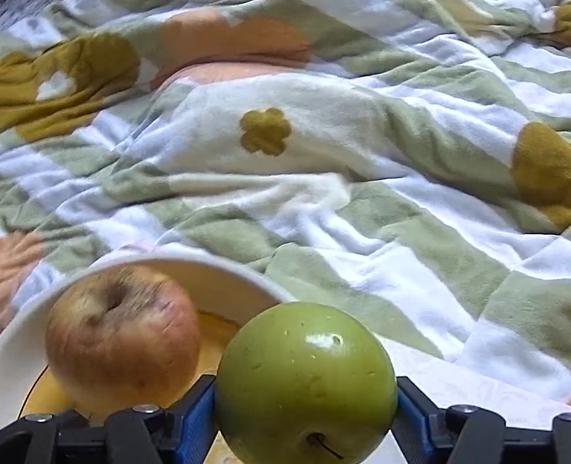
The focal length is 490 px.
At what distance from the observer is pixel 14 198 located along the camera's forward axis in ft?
2.086

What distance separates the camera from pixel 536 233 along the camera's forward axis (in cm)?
47.5

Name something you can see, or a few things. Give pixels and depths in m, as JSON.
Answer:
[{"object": "green apple", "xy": [305, 391], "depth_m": 0.110}]

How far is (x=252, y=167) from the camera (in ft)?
1.917

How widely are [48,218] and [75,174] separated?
80 millimetres

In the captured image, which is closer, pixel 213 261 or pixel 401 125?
pixel 213 261

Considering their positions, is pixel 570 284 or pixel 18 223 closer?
pixel 570 284

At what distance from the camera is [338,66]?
2.240 ft

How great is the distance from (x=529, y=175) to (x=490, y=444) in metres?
0.481

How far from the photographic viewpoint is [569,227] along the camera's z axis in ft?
1.487

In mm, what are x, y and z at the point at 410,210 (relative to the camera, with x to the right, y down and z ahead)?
(134, -24, 517)

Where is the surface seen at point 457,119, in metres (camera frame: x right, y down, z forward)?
(0.199, -0.134, 0.541)

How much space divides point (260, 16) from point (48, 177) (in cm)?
38.2

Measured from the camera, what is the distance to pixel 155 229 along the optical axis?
56.3 centimetres

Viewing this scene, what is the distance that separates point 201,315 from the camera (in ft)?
0.811

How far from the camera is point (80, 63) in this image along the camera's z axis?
29.67 inches

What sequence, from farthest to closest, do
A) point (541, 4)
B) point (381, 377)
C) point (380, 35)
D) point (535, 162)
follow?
1. point (541, 4)
2. point (380, 35)
3. point (535, 162)
4. point (381, 377)

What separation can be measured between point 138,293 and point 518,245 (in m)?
0.401
